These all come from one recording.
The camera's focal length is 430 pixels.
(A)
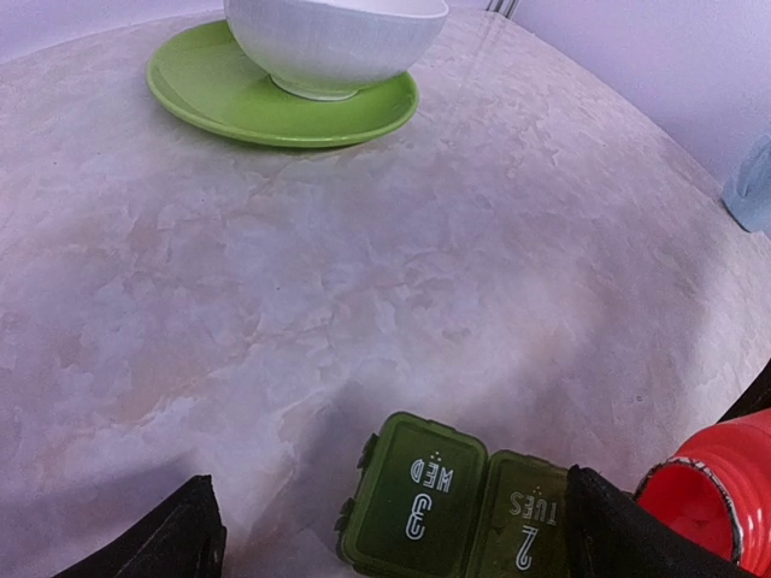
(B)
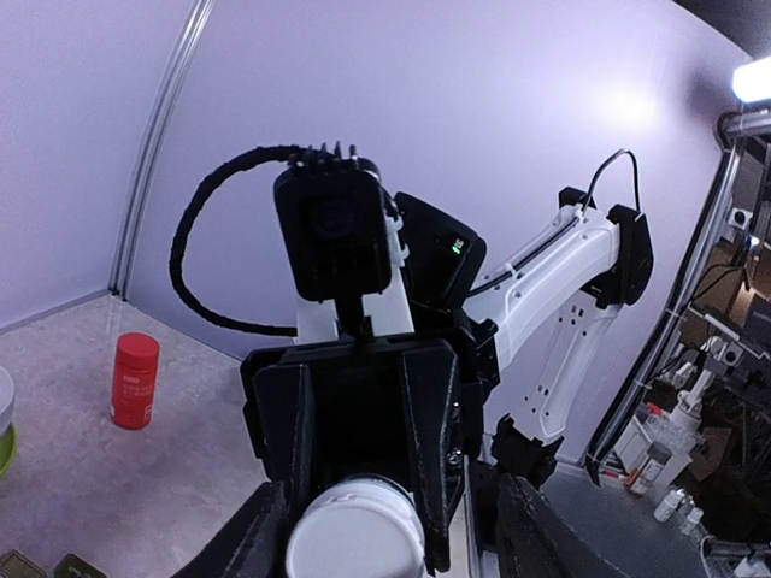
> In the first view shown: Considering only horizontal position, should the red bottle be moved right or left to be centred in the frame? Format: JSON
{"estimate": "left"}
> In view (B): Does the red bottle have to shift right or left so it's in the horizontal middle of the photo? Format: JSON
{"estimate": "right"}
